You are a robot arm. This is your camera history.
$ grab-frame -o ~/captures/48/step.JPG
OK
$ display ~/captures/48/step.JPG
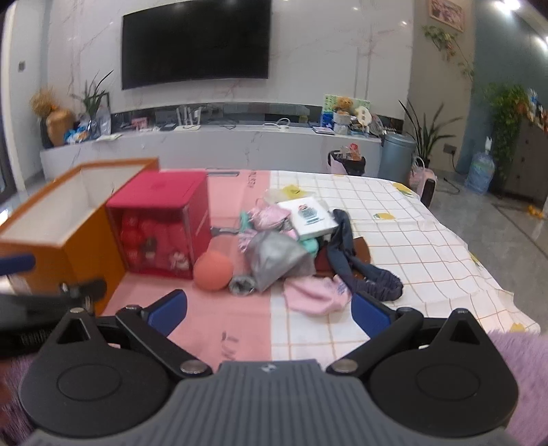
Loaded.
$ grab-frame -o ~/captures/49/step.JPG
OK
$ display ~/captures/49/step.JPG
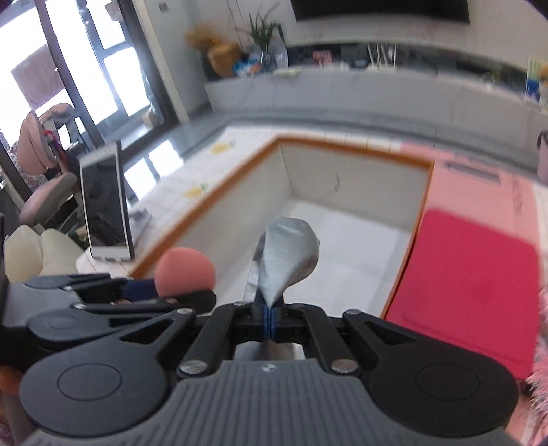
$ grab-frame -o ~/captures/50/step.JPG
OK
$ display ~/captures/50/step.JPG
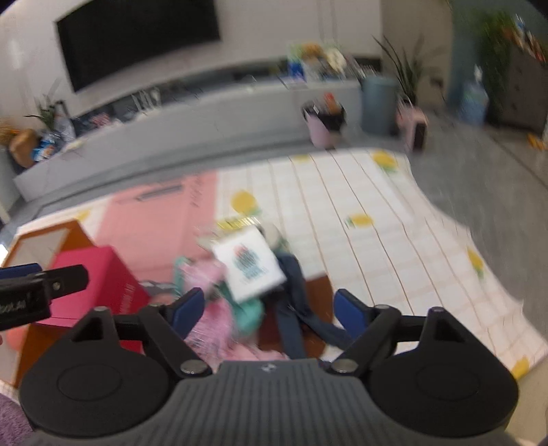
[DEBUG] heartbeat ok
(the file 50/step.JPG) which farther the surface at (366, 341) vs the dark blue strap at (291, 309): the dark blue strap at (291, 309)
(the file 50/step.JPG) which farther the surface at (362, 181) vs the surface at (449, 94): the surface at (449, 94)
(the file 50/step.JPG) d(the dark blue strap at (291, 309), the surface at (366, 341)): 9.0 in
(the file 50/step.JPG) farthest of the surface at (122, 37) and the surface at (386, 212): the surface at (122, 37)
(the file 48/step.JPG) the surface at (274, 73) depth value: 64.9 in
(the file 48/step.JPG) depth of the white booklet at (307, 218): 15.9 in
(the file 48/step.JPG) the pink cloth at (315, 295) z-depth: 11.7 in
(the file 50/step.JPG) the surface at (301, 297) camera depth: 11.4 in
